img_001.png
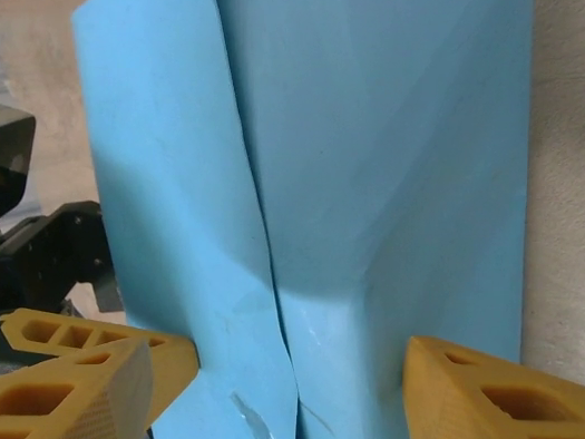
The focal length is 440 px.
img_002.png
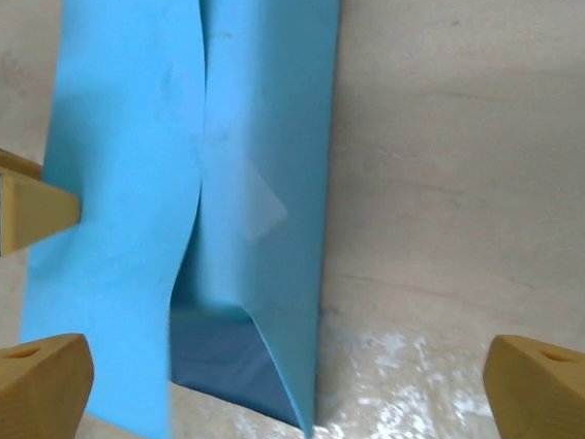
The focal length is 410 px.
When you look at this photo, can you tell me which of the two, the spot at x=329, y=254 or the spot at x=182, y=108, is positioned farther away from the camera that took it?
The spot at x=329, y=254
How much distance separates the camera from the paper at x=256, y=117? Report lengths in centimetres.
Roughly 16.1 centimeters
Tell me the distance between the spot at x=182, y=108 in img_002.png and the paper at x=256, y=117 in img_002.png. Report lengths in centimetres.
Roughly 3.4 centimeters
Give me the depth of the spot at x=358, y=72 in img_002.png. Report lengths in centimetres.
Roughly 21.3 centimeters
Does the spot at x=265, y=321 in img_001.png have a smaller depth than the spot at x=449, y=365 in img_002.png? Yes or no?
Yes
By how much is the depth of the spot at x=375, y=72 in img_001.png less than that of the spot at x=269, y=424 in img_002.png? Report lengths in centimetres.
13.3 centimeters
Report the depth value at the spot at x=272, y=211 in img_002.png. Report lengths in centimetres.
Roughly 16.4 centimeters
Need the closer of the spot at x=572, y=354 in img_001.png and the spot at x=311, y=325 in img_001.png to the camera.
The spot at x=311, y=325 in img_001.png
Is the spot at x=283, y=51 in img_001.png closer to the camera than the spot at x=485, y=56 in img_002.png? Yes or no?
Yes
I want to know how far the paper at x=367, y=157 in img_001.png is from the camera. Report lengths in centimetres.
Roughly 8.6 centimeters
